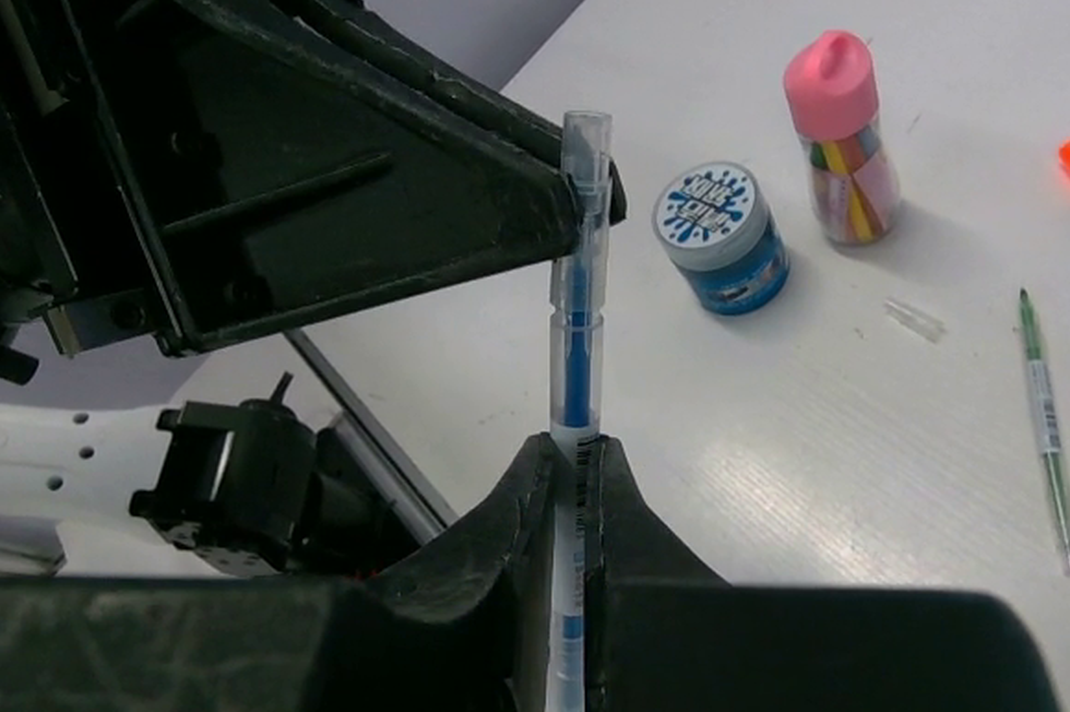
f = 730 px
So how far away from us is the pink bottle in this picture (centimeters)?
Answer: 33.4 cm.
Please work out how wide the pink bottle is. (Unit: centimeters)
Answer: Roughly 3.7 cm.
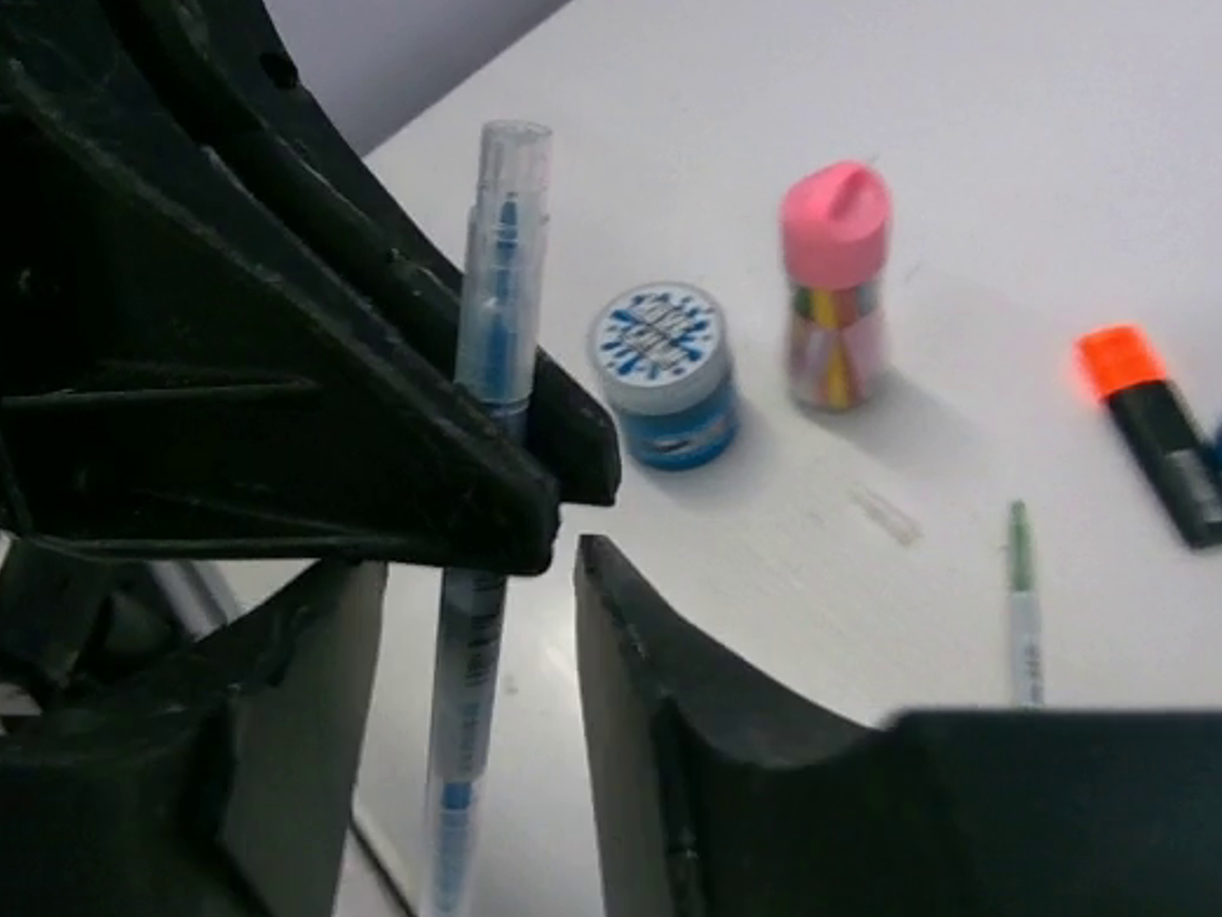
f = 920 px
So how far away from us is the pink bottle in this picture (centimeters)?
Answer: 35.2 cm.
